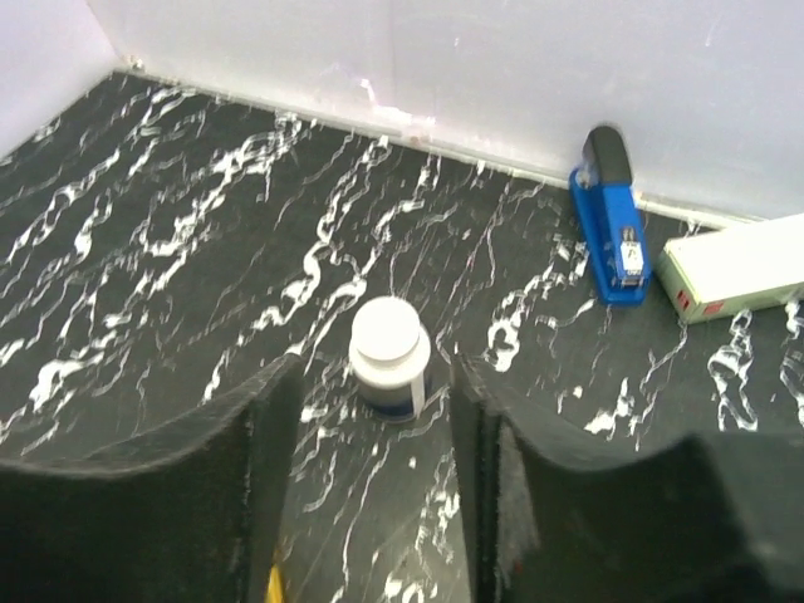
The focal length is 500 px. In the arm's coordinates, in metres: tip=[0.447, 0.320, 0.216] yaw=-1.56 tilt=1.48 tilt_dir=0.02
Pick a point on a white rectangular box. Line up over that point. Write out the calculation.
White rectangular box: at (746, 266)
Going straight down, the gripper lands at: (415, 508)
Gap right in the picture ≈ 0.246 m
Gap up in the picture ≈ 0.148 m
Picture right, in the arm's axes = (cos(yaw), sin(yaw)) = (cos(-1.56), sin(-1.56)) = (0.011, -1.000)
Picture up, in the arm's axes = (-sin(yaw), cos(yaw)) = (1.000, 0.011)
Move = gap right × picture right + gap up × picture up = 0.246 × (0.011, -1.000) + 0.148 × (1.000, 0.011) = (0.151, -0.244) m
Goal = tip + move = (0.447, 0.320) + (0.151, -0.244) = (0.598, 0.076) m
Length of the move = √(0.151² + (-0.244)²) = 0.287 m
Lined up before the move (within 0.02 m)? 0.287 ≥ 0.02, so no
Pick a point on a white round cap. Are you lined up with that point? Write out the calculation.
White round cap: at (386, 325)
Going straight down, the gripper lands at: (415, 508)
Gap right in the picture ≈ -0.009 m
Gap up in the picture ≈ 0.080 m
Picture right, in the arm's axes = (cos(yaw), sin(yaw)) = (cos(-1.56), sin(-1.56)) = (0.011, -1.000)
Picture up, in the arm's axes = (-sin(yaw), cos(yaw)) = (1.000, 0.011)
Move = gap right × picture right + gap up × picture up = -0.009 × (0.011, -1.000) + 0.080 × (1.000, 0.011) = (0.080, 0.010) m
Goal = tip + move = (0.447, 0.320) + (0.080, 0.010) = (0.527, 0.330) m
Length of the move = √(0.080² + 0.010²) = 0.081 m
Lined up (within 0.02 m)? 0.081 ≥ 0.02, so no
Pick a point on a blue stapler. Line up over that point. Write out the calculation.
Blue stapler: at (609, 219)
Going straight down, the gripper lands at: (415, 508)
Gap right in the picture ≈ 0.157 m
Gap up in the picture ≈ 0.194 m
Picture right, in the arm's axes = (cos(yaw), sin(yaw)) = (cos(-1.56), sin(-1.56)) = (0.011, -1.000)
Picture up, in the arm's axes = (-sin(yaw), cos(yaw)) = (1.000, 0.011)
Move = gap right × picture right + gap up × picture up = 0.157 × (0.011, -1.000) + 0.194 × (1.000, 0.011) = (0.196, -0.155) m
Goal = tip + move = (0.447, 0.320) + (0.196, -0.155) = (0.643, 0.165) m
Length of the move = √(0.196² + (-0.155)²) = 0.250 m
Lined up before the move (within 0.02 m)? 0.250 ≥ 0.02, so no
